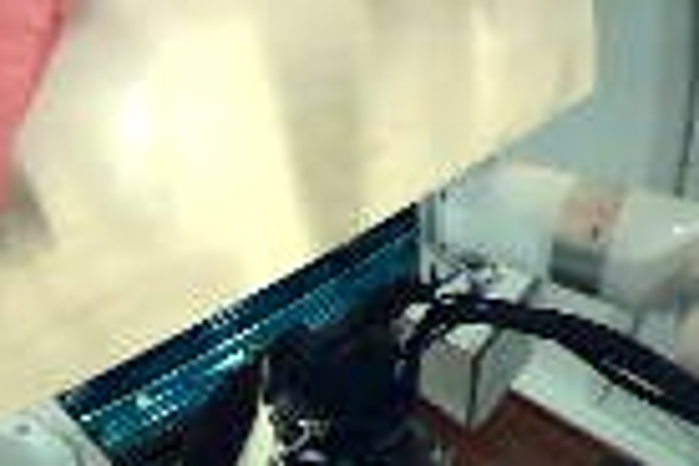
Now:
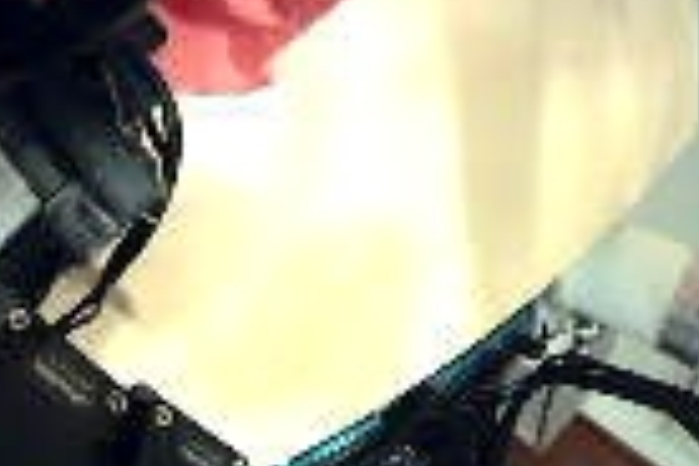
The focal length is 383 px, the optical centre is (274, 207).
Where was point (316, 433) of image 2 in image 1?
[138, 337]
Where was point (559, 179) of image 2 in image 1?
[399, 90]
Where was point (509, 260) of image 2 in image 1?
[344, 171]
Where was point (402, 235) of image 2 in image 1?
[197, 113]
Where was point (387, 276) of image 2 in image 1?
[185, 155]
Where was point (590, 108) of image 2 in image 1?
[432, 26]
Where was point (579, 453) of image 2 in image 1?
[517, 429]
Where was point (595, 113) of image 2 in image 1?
[440, 33]
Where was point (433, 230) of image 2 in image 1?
[234, 113]
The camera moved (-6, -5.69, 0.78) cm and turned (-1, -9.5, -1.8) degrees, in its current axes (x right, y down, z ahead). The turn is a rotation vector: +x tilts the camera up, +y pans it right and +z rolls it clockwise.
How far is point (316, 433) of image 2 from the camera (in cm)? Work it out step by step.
Same point in image 1: (138, 337)
Lens distortion: too large to triangulate
Depth by eye ≈ 17.9 cm
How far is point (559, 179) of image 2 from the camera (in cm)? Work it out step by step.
Same point in image 1: (399, 90)
Lens distortion: too large to triangulate
Depth by eye ≈ 20.3 cm
